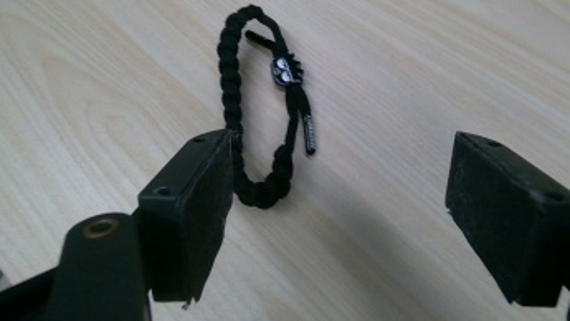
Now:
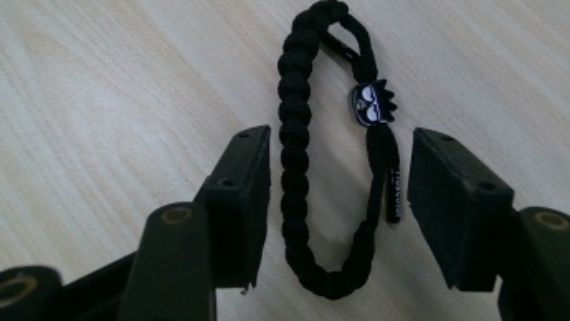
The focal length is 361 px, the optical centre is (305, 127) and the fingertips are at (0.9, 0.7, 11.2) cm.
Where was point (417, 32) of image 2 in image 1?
[318, 26]
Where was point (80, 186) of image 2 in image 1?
[78, 159]
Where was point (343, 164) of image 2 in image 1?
[271, 118]
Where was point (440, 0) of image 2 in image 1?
[332, 6]
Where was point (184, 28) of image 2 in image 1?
[156, 43]
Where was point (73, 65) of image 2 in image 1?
[77, 76]
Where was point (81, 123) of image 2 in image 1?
[81, 114]
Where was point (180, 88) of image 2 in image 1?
[153, 82]
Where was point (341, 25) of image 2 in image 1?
[258, 21]
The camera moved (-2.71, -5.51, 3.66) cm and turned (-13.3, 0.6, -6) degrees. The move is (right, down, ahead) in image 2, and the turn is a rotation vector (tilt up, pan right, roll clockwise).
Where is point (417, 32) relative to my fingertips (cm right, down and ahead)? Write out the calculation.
In image 1: (318, 26)
Lens distortion: small
Without the rotation = (318, 26) rotated by (13.3, -0.6, 6) degrees = (332, -70)
Disparity in y = -70 - 32 = -102 px
Pixels from centre = -70 - 127 = -197 px
Depth = (focal length * move down - pixels from centre * move ahead) / disparity = (361 * (-5.51) - (-197) * 3.66) / (-102) = (-1989.11 - (-721.02)) / (-102) = -1268.09 / (-102) = 12.4 cm
Right of the camera = (x - centre x) * depth / focal length = (417 - 305) * 12.4 / 361 = 3.8 cm
Down from the camera = (y - centre y) * depth / focal length = (32 - 127) * 12.4 / 361 = -3.3 cm
Offset = (right, down, depth) - fingertips = (3.8, -3.3, 12.4) - (0.9, 0.7, 11.2) = (2.9, -4.0, 1.2) cm
Between the fingers? no
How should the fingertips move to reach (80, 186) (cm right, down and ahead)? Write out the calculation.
In image 1: (78, 159)
Lens distortion: small
Without the rotation = (78, 159) rotated by (13.3, -0.6, 6) degrees = (72, 50)
Disparity in y = 50 - 186 = -136 px
Pixels from centre = 50 - 127 = -77 px
Depth = (focal length * move down - pixels from centre * move ahead) / disparity = (361 * (-5.51) - (-77) * 3.66) / (-136) = (-1989.11 - (-281.82)) / (-136) = -1707.29 / (-136) = 12.6 cm
Right of the camera = (x - centre x) * depth / focal length = (80 - 305) * 12.6 / 361 = -7.9 cm
Down from the camera = (y - centre y) * depth / focal length = (186 - 127) * 12.6 / 361 = 2.1 cm
Offset = (right, down, depth) - fingertips = (-7.9, 2.1, 12.6) - (0.9, 0.7, 11.2) = (-8.8, 1.4, 1.4) cm
Between the fingers? no
